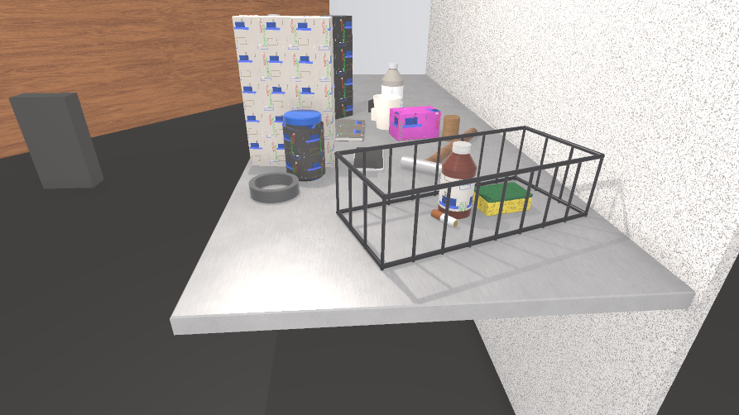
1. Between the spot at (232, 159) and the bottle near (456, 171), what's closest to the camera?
That would be the bottle near (456, 171).
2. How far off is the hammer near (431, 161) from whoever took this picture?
Looks like 895 millimetres.
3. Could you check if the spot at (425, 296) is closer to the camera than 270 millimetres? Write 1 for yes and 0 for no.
0
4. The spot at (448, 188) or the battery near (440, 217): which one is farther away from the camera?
the battery near (440, 217)
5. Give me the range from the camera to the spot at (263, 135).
It's about 887 millimetres away.
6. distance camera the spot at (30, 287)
Its depth is about 1570 millimetres.
